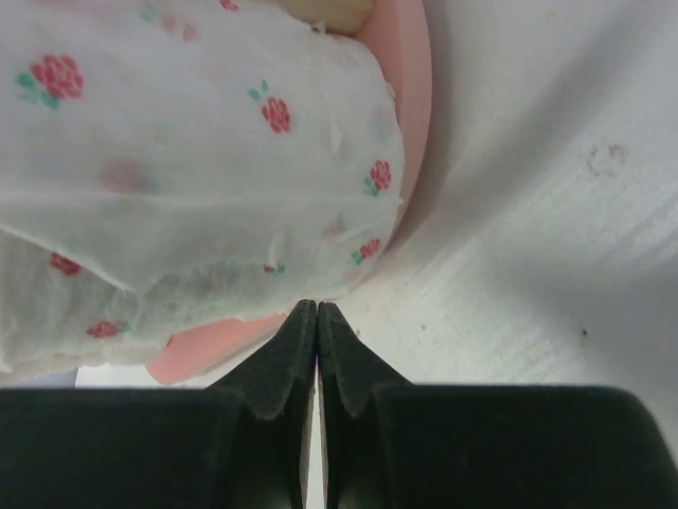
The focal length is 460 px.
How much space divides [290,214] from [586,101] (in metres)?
0.09

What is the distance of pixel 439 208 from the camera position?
180mm

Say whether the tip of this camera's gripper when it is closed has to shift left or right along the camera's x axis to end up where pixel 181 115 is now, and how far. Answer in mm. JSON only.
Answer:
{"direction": "left", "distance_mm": 29}

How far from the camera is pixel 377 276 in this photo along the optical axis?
0.21 metres

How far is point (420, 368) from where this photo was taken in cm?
19.5

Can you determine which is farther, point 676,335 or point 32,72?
point 676,335

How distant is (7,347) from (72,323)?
1.3cm

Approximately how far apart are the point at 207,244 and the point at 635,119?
0.393ft

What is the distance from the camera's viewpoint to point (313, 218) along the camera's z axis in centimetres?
13.4

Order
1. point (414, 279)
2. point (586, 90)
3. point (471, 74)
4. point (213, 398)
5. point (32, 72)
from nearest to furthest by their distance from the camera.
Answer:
1. point (213, 398)
2. point (32, 72)
3. point (586, 90)
4. point (471, 74)
5. point (414, 279)

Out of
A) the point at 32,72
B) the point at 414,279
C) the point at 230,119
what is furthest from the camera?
the point at 414,279

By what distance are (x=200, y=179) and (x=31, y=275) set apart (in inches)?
1.62

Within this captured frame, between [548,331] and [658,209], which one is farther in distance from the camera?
[548,331]

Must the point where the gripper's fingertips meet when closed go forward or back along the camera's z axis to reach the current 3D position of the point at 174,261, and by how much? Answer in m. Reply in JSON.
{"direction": "back", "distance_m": 0.039}

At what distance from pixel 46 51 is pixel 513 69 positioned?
133 millimetres

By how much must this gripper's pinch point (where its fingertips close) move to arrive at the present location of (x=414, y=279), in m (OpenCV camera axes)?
(0.039, -0.008, 0.043)

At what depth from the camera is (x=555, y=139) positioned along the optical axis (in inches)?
5.65

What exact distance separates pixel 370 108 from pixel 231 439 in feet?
0.42

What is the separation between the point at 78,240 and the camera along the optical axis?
0.306 ft

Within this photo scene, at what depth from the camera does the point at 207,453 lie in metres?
0.03

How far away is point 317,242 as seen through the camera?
0.460 feet

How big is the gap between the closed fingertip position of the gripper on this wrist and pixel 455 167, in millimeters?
75

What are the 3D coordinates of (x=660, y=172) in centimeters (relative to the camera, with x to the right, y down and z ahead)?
(8.5, -2.2, 12.3)

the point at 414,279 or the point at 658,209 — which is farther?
the point at 414,279

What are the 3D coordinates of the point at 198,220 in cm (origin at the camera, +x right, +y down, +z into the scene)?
(-3.4, -0.8, 11.0)

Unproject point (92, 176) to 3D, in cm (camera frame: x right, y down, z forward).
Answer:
(-5.1, -1.6, 9.4)

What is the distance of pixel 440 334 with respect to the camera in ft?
0.61
